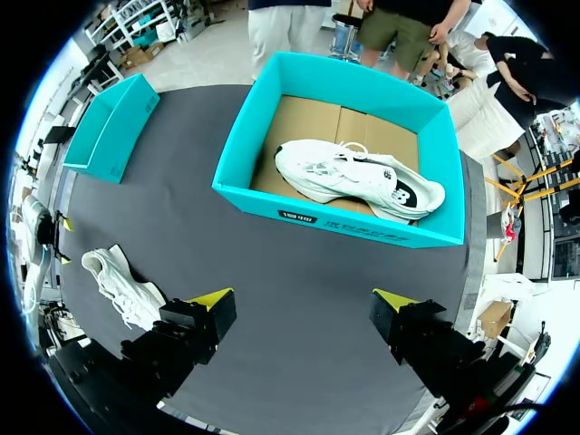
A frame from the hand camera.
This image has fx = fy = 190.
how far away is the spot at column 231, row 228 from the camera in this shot About 13.4 in
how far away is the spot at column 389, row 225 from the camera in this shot About 8.5 in
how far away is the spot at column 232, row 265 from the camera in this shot About 13.1 in
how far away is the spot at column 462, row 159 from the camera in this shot About 15.6 in
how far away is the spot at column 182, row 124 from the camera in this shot About 14.4 in
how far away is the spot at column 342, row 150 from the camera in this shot About 10.9 in
